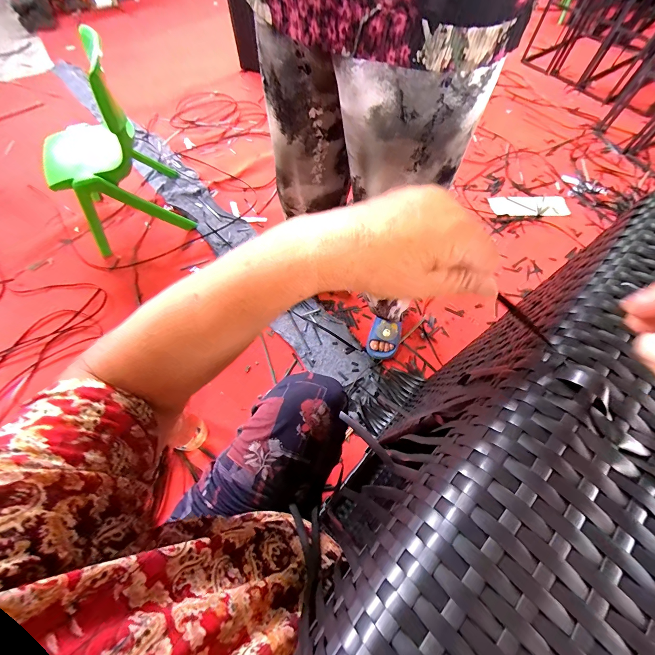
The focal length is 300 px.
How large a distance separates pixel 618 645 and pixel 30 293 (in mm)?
1431

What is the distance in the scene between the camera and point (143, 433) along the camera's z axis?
226mm

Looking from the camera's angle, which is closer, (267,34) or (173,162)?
(267,34)

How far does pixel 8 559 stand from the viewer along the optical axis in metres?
0.14

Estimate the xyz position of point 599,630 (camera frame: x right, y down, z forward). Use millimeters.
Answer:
(131, 146, 145)

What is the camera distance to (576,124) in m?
1.46

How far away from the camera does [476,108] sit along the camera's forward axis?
0.41 meters

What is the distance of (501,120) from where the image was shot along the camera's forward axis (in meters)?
1.48

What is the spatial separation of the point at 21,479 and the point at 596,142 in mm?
2080

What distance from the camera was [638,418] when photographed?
7.33 inches

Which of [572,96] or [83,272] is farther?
[572,96]

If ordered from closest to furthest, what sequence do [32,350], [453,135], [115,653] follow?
[115,653]
[453,135]
[32,350]

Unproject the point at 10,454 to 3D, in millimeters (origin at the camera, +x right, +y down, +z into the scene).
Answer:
(-178, 71, 169)

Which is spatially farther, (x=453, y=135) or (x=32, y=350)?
(x=32, y=350)

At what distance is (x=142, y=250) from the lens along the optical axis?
1.13 metres

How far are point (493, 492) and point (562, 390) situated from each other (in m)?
0.08

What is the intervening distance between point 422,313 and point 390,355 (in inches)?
7.73

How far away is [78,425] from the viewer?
19.4 cm

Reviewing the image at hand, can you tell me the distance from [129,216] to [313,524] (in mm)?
1300

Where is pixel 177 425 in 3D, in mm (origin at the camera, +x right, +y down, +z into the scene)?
(-333, 219, 670)

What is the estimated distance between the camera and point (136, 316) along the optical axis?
0.23 m

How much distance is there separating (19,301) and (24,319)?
0.08m

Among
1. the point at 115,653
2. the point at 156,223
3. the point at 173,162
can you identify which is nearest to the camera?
the point at 115,653
